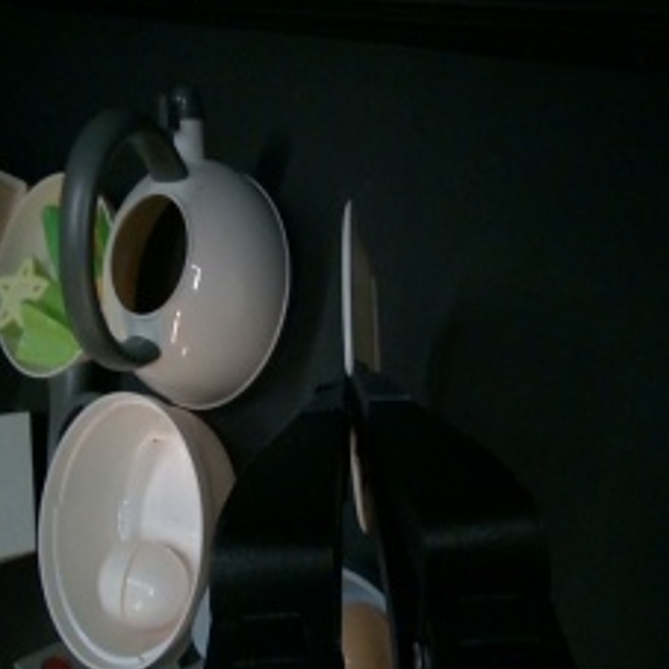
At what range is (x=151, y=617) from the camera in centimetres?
29.9

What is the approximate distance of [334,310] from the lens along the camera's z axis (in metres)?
0.343

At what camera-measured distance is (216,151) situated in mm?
398

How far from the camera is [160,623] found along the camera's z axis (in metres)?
0.299

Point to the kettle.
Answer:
(181, 260)
